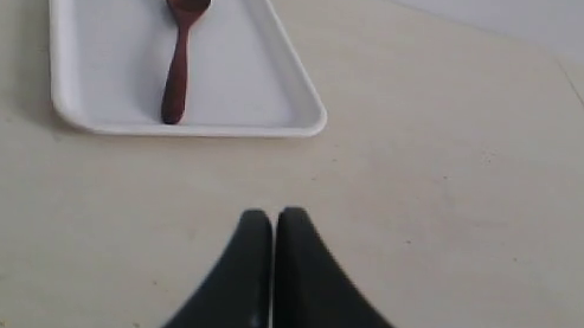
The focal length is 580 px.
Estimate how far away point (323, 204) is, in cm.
39.1
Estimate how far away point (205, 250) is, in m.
0.333
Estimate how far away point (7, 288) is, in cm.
28.1
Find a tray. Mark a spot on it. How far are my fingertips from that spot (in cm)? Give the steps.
Where the fingertips would meet: at (276, 249), depth ≈ 12.0 cm
Tray: at (251, 89), depth ≈ 46.3 cm
Ahead = object depth - fingertip depth = 46.3 - 12.0 = 34.3 cm
Right of the fingertips ≈ -2.1 cm
Down from the fingertips ≈ -3.6 cm
Distance = sqrt(ahead^2 + right^2 + down^2) = sqrt(34.3^2 + (-2.1)^2 + (-3.6)^2) = 34.6 cm
